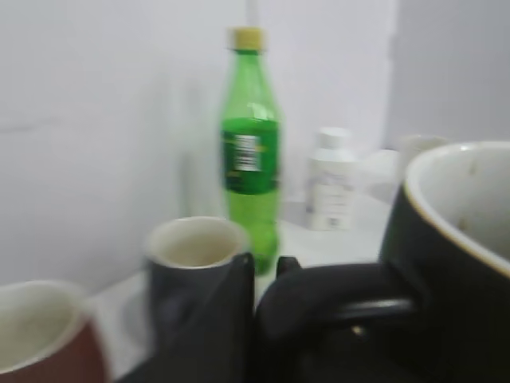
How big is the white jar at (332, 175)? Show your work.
Actual span ≈ 12.6 cm
Edge pixels: (329, 230), (335, 128)
Span in the image = √((335 − 329)² + (230 − 128)²) = 102 px
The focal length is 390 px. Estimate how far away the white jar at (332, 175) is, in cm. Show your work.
Distance from the camera = focal length × actual span / span in the image = 390 × 12.6 / 102 = 48.2 cm
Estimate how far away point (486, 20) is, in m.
0.65
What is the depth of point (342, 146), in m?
0.47
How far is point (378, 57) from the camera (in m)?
0.73
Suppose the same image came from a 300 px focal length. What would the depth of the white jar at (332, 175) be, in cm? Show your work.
Distance from the camera = focal length × actual span / span in the image = 300 × 12.6 / 102 = 37.1 cm
